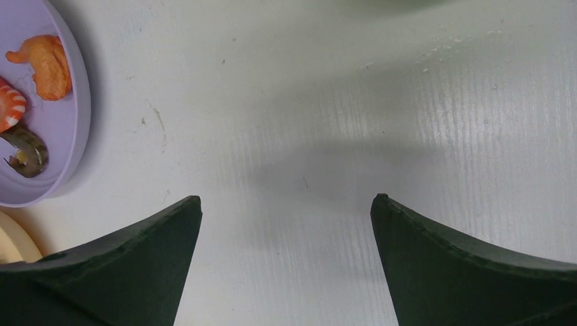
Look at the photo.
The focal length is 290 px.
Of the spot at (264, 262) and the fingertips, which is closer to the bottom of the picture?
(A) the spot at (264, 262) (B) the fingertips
(A) the spot at (264, 262)
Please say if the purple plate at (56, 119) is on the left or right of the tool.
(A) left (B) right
(A) left
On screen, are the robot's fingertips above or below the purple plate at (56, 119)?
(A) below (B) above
(A) below
